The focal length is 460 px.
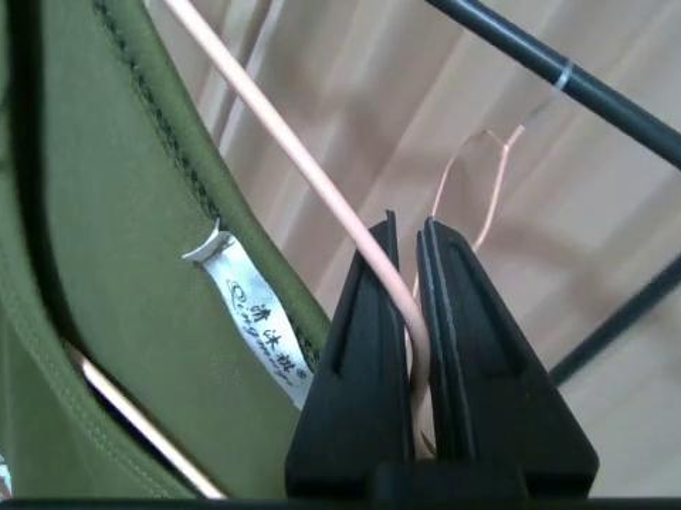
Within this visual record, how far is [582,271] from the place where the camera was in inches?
24.41

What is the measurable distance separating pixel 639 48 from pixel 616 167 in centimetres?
13.7

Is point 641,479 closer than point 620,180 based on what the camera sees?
No

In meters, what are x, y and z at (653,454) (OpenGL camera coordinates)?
(0.529, -0.338, -0.723)

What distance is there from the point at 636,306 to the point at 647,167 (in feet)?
0.807

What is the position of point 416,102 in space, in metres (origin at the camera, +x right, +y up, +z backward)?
(0.100, 0.200, -0.594)

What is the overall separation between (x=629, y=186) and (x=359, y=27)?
0.392 meters

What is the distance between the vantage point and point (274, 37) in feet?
2.018

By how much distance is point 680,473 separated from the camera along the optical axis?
71.9 centimetres

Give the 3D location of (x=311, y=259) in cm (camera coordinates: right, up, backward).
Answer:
(-4.9, -0.9, -80.9)

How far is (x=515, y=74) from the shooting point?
534mm

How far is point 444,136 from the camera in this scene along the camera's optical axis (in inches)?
23.70

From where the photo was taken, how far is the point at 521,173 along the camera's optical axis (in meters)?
0.587

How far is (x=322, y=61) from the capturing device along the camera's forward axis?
610 millimetres

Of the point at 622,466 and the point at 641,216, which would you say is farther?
the point at 622,466

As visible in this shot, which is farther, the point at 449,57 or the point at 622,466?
the point at 622,466

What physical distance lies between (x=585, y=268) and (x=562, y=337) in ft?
0.424

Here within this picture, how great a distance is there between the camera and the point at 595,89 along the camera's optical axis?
29.9 cm

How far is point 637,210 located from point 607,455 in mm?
474

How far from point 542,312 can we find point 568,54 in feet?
1.201

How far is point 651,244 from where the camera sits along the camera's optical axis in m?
0.566
